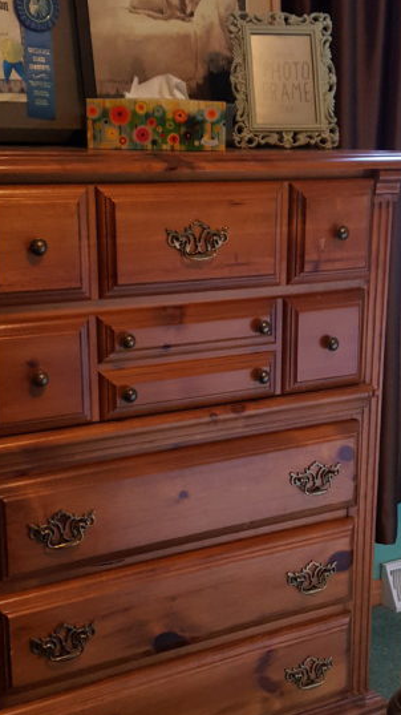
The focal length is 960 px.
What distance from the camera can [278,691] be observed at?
1.95 m

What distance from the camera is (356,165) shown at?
1818 millimetres

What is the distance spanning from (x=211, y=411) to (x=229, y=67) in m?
0.88

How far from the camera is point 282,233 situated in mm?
1768

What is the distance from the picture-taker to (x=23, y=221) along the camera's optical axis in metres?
1.49

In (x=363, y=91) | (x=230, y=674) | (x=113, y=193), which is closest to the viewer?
(x=113, y=193)

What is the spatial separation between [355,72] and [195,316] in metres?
0.90

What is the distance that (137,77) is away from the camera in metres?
2.08

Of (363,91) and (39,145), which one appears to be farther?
(363,91)

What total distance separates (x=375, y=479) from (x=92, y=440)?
27.0 inches

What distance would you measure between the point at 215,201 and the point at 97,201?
22cm

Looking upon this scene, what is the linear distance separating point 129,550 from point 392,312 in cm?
104

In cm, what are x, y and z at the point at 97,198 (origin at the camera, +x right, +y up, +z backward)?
(-17, 26, -157)

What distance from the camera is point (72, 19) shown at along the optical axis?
6.32ft

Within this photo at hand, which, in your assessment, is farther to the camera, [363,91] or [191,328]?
[363,91]

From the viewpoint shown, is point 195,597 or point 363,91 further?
point 363,91

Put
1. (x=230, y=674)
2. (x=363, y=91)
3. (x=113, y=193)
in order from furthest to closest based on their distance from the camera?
(x=363, y=91) → (x=230, y=674) → (x=113, y=193)

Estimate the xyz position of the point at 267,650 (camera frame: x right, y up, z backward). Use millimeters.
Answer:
(134, -586, -1906)

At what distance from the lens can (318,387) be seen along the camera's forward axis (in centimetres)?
188

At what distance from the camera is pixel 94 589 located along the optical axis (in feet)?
5.50

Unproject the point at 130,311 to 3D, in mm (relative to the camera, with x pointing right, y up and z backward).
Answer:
(-118, 77, -1625)

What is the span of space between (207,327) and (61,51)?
2.14ft

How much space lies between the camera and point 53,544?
5.31 ft
